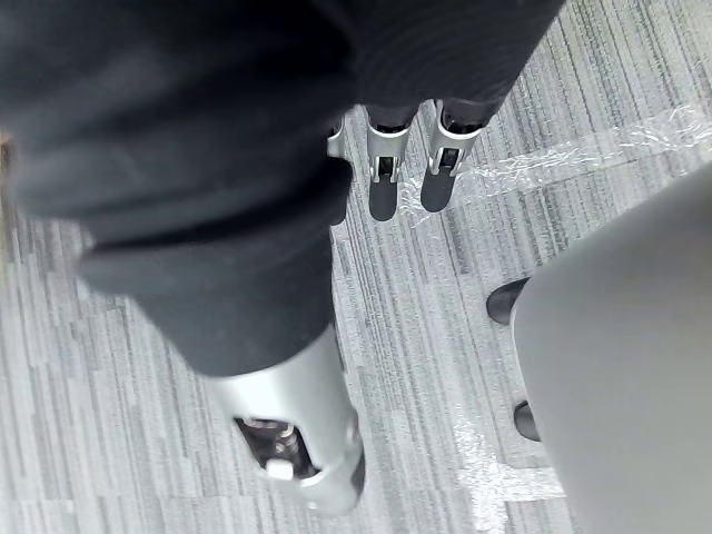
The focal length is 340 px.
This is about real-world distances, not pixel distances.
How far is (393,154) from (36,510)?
61.63 inches

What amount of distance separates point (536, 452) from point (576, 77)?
589mm

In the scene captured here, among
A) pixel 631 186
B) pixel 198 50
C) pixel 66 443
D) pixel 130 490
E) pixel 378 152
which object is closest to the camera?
pixel 198 50

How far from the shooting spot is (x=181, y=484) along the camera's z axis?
779 mm

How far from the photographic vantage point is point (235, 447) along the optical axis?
71.7 centimetres

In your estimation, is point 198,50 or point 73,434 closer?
point 198,50

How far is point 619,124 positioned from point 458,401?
19.53 inches

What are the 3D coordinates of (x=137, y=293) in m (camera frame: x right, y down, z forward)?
(-0.027, 0.002, 0.043)

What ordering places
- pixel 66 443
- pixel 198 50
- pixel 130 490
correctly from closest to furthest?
pixel 198 50
pixel 130 490
pixel 66 443

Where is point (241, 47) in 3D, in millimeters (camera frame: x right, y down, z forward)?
(-11, -25, 37)

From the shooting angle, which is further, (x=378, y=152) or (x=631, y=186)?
(x=631, y=186)

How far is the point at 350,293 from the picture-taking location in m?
0.64

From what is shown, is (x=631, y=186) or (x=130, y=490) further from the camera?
(x=130, y=490)

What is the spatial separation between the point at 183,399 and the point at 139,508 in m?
0.35

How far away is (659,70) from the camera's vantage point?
1.577 feet

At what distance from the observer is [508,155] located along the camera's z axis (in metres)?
0.55

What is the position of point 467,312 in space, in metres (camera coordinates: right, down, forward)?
(0.206, 0.055, 0.568)

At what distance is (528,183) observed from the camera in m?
0.54

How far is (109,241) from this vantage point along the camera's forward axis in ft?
0.14

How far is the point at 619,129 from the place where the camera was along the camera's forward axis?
0.50 metres

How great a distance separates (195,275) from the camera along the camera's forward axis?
44 millimetres

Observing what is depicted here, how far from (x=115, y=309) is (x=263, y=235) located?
98.4cm

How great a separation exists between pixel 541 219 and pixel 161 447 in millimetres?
934
